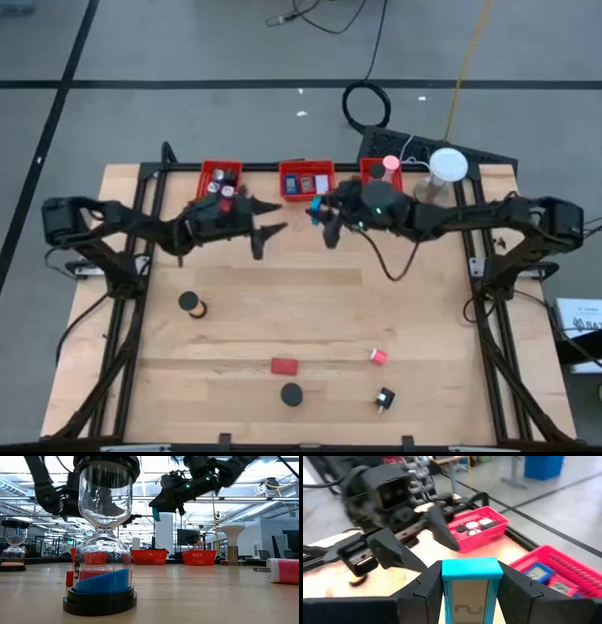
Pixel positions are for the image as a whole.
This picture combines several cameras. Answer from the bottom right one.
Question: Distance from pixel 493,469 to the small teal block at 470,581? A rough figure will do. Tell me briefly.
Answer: Around 391 cm, point to point.

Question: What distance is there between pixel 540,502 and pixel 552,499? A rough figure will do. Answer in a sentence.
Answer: That's roughly 19 cm.

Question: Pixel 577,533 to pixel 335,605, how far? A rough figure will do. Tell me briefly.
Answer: Close to 194 cm.

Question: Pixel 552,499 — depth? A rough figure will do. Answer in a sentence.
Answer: I'd say 209 cm.

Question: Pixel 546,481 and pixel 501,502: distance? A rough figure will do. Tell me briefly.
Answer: Somewhere around 102 cm.

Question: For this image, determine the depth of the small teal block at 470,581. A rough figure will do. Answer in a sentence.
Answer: It's roughly 9 cm from the lens.

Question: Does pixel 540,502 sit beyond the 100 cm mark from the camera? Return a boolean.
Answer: True

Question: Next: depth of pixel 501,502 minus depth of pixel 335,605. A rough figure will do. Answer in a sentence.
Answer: That's about 222 cm.

